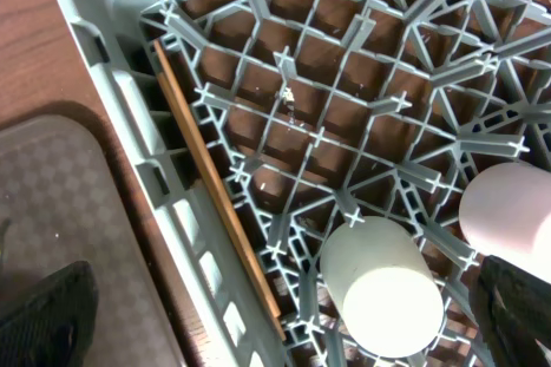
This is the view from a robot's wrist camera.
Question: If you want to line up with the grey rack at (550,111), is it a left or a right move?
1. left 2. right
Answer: 2.

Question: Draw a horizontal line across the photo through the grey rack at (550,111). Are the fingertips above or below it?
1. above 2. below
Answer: 2.

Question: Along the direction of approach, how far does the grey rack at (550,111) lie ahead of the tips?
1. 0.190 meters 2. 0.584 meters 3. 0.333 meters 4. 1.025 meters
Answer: 1.

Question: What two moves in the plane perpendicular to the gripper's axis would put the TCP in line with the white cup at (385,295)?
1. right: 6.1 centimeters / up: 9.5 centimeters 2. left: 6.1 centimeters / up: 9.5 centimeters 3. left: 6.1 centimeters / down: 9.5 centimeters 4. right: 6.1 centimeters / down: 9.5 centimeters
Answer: 4.

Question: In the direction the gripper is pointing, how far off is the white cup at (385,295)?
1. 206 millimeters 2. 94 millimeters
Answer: 2.

